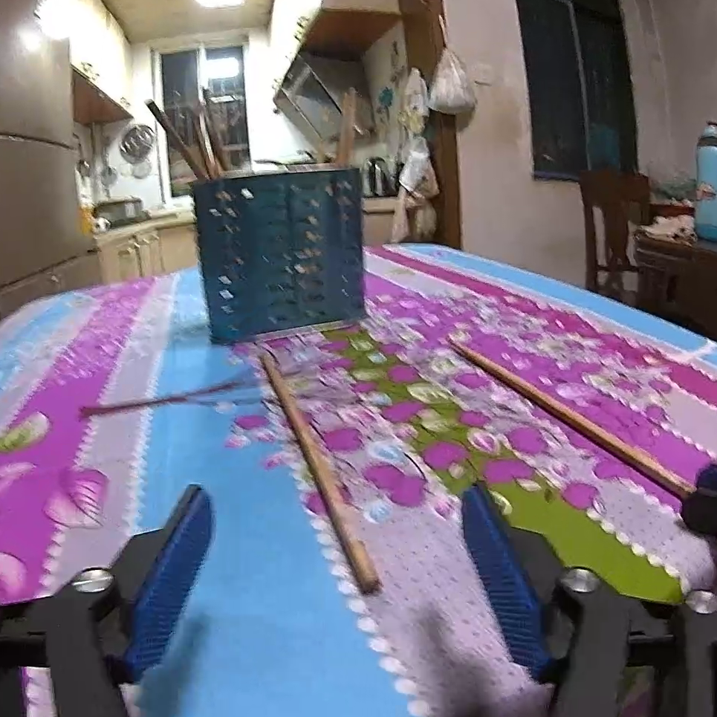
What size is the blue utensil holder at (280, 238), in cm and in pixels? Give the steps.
Real size ~ 13.6 cm
Edge pixels: (200, 262), (361, 248)
Apparent size = sqrt((361 - 200)**2 + (262 - 248)**2) = 162 px
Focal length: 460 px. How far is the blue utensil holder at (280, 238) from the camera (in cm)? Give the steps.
Distance from the camera = focal length * real size / apparent size = 460 * 13.6 / 162 = 38.6 cm
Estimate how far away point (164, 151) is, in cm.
315.7
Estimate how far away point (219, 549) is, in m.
0.160
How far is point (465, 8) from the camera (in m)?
1.290
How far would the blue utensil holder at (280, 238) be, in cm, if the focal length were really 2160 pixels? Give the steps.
Distance from the camera = focal length * real size / apparent size = 2160 * 13.6 / 162 = 181.3 cm
